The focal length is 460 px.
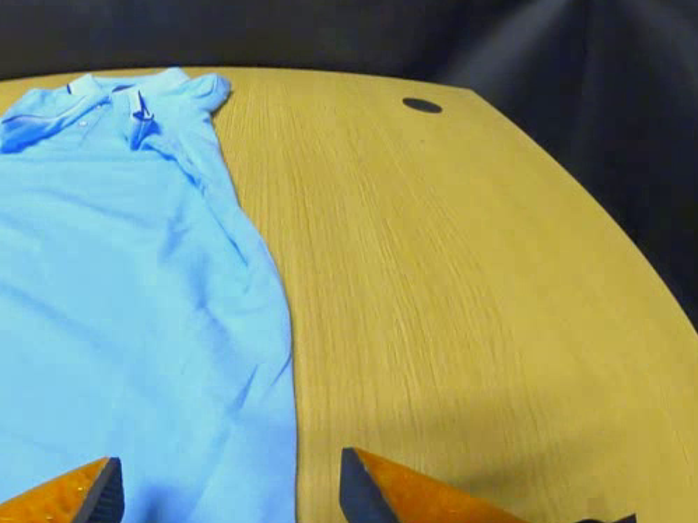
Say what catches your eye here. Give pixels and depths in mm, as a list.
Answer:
- table [488, 318]: 271 mm

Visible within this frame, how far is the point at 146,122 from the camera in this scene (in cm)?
36.0

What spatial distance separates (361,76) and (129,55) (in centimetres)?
36.7

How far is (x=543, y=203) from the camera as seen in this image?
1.339ft

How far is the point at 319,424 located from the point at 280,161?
0.27 m

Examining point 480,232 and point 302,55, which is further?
point 302,55

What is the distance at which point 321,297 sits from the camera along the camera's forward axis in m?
0.26

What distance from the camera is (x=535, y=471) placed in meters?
0.19

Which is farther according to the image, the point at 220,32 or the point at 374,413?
the point at 220,32

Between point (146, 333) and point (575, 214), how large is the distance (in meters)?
0.40

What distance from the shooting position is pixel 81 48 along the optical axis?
20.84 inches

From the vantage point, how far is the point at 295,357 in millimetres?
221

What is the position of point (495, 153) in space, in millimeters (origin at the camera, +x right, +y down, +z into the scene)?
(175, -137, 484)

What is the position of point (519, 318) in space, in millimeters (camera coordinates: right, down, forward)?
(114, 40, 277)

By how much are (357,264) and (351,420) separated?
11.9cm

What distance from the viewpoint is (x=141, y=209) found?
29.3cm

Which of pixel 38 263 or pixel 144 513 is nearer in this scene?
pixel 144 513

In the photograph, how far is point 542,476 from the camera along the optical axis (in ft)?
0.63
